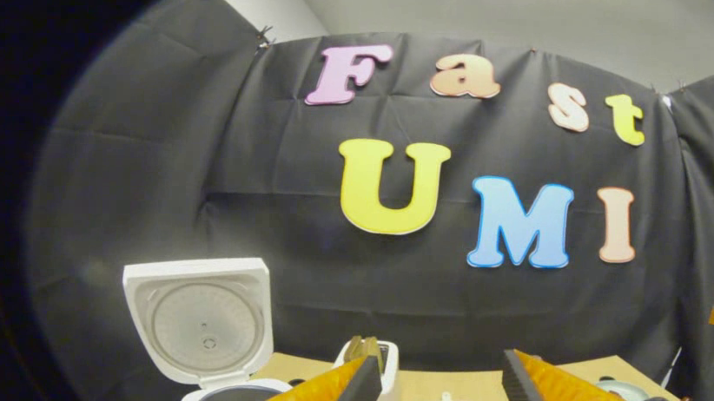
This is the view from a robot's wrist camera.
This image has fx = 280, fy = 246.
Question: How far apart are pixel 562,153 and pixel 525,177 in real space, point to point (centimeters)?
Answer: About 17.6 centimeters

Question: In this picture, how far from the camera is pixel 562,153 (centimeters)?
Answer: About 71.3 centimeters

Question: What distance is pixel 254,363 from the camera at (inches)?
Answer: About 16.5 inches

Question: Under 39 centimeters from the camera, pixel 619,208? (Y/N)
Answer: N

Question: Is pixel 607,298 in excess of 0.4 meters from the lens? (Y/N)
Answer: Y

